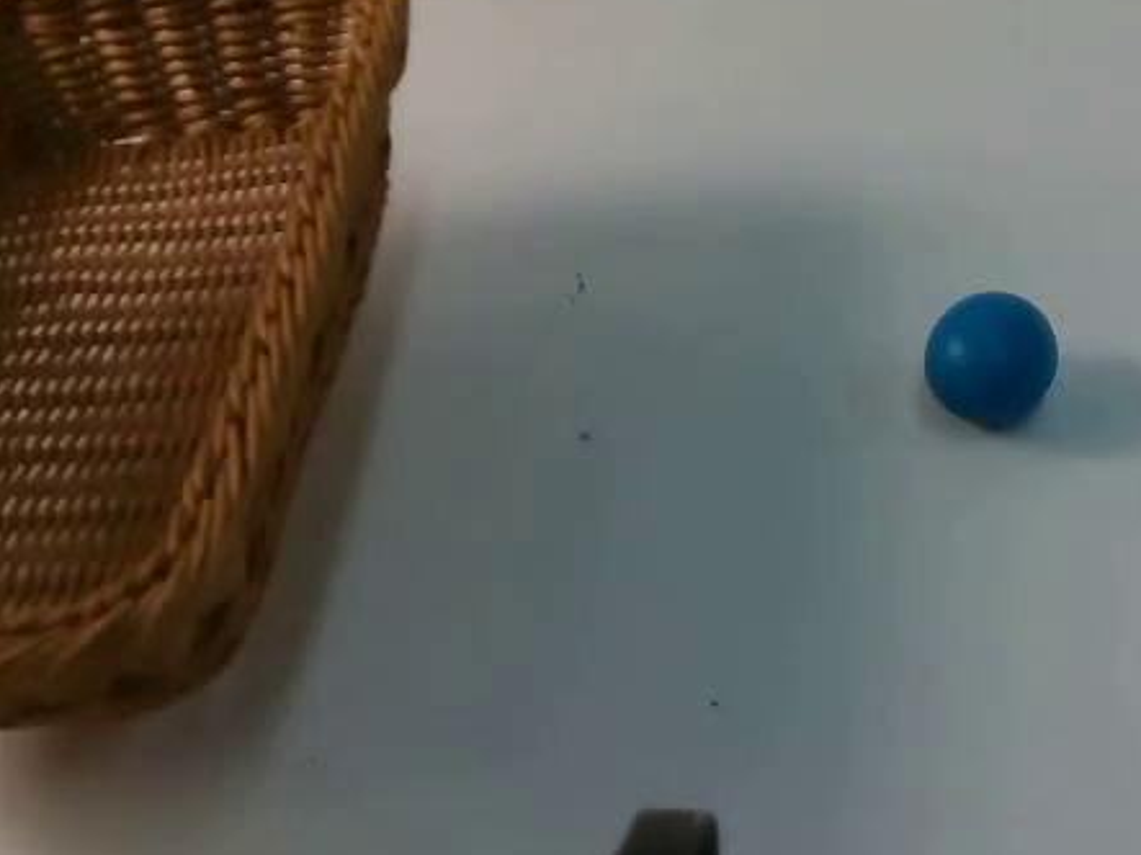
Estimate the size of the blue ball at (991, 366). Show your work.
Physical span: about 4.4 cm
Endpoints: (991, 292), (991, 431)
Span in pixels = 431 - 292 = 139 px
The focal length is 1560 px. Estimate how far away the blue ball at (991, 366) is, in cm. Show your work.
Depth = focal length * physical span / span in pixels = 1560 * 4.4 / 139 = 49.4 cm
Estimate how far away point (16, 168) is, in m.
0.61
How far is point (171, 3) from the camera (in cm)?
57.5
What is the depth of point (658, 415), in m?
0.53
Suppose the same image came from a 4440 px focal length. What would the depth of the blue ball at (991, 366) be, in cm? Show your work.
Depth = focal length * physical span / span in pixels = 4440 * 4.4 / 139 = 140.5 cm
